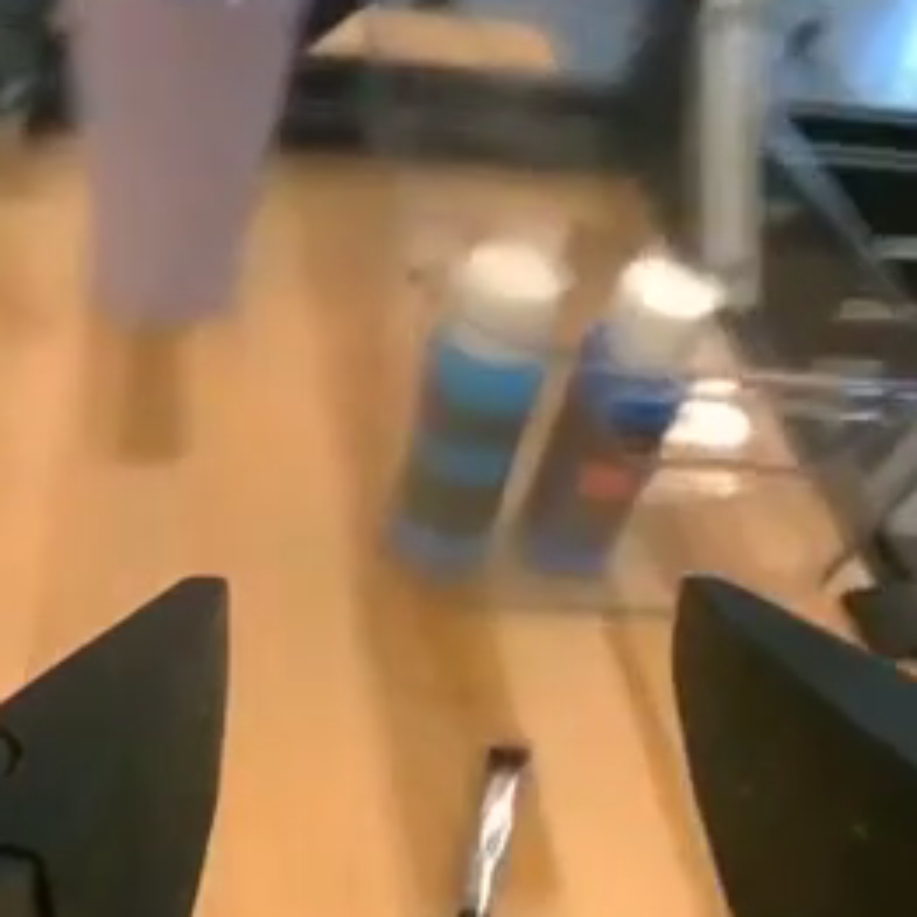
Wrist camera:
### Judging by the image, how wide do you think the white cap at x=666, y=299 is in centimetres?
2.5 cm

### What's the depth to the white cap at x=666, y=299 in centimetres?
30.3 cm

